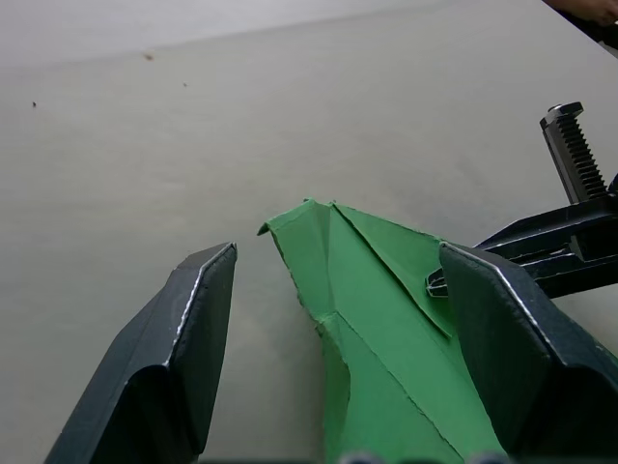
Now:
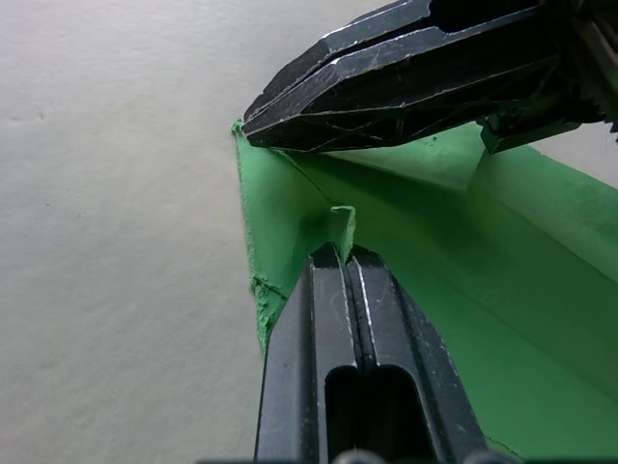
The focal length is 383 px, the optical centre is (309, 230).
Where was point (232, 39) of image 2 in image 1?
[327, 137]
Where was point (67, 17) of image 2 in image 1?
[213, 101]
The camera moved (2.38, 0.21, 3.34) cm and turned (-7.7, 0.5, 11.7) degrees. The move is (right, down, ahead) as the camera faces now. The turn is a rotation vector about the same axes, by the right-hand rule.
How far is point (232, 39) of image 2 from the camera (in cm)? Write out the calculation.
In image 1: (327, 137)
Lens distortion: small
With the camera's turn undone = (327, 137) rotated by (7.7, -0.5, -11.7) degrees = (299, 79)
Shift in x = 299 - 232 = 67 px
Pixels from centre = 299 - 309 = -10 px
Depth = (focal length * move right - pixels from centre * move ahead) / shift = (383 * 2.38 - (-10) * 3.34) / 67 = (911.54 - (-33.4)) / 67 = 944.94 / 67 = 14.1 cm
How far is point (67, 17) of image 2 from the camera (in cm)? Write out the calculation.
In image 1: (213, 101)
Lens distortion: small
With the camera's turn undone = (213, 101) rotated by (7.7, -0.5, -11.7) degrees = (173, 65)
Shift in x = 173 - 67 = 106 px
Pixels from centre = 173 - 309 = -136 px
Depth = (focal length * move right - pixels from centre * move ahead) / shift = (383 * 2.38 - (-136) * 3.34) / 106 = (911.54 - (-454.24)) / 106 = 1365.78 / 106 = 12.9 cm
